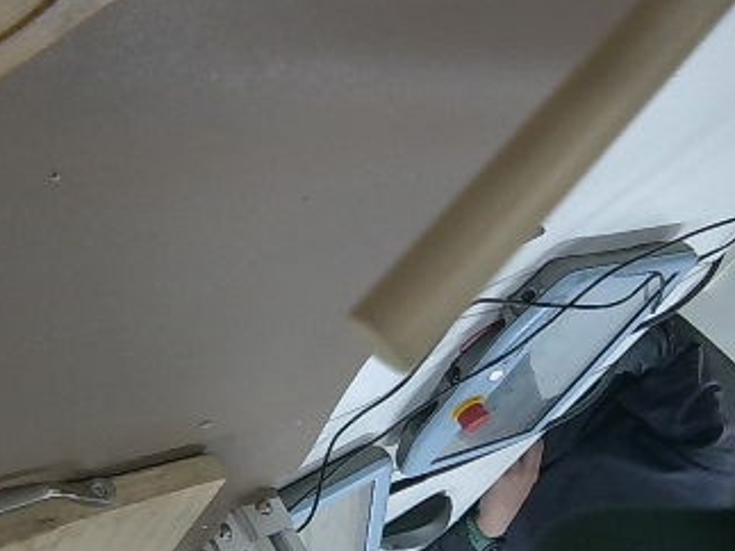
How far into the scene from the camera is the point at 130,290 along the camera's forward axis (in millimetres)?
371

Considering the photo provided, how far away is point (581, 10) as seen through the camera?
0.383 meters

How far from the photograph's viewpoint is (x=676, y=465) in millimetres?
1517

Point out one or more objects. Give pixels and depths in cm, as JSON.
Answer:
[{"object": "bare peg", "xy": [590, 114], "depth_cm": 12.2}]

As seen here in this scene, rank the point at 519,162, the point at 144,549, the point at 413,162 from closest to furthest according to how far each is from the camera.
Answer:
the point at 519,162 < the point at 413,162 < the point at 144,549

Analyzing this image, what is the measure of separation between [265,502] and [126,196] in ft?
1.027

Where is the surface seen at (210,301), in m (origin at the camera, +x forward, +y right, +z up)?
(0.408, -0.060, -0.010)

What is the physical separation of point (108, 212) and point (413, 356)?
0.771 ft

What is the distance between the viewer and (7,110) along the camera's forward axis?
0.900 ft

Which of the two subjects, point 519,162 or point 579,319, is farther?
point 579,319

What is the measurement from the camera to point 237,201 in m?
0.363

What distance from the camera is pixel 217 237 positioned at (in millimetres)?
374

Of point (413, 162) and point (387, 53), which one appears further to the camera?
point (413, 162)

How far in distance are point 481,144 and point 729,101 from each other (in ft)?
1.522

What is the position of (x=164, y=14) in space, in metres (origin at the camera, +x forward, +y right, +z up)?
(0.277, -0.052, 0.067)

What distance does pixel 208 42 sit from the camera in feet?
0.964

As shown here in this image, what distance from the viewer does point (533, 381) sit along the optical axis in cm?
101.8

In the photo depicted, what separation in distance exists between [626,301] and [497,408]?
0.534ft
